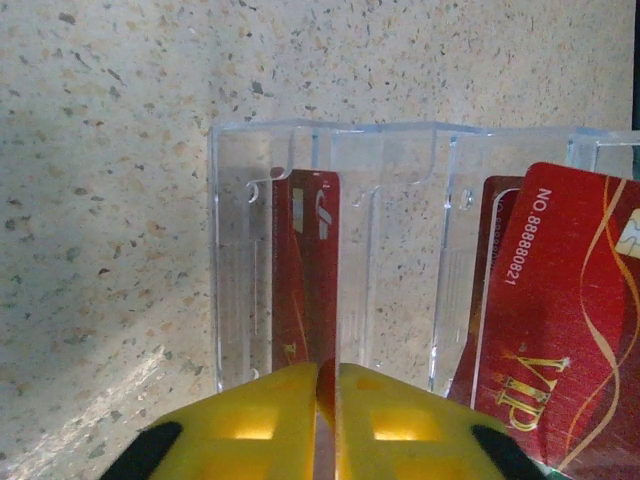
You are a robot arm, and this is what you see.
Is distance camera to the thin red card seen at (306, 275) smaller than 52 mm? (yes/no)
no
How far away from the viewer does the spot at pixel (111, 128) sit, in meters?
That's 0.093 m.
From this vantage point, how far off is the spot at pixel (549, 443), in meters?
Around 0.106 m.
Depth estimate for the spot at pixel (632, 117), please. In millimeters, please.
Around 386 mm.
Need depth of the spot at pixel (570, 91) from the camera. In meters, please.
Maybe 0.274 m.
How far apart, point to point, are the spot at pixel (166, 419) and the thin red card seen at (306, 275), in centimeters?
Around 4.6 cm, point to point.
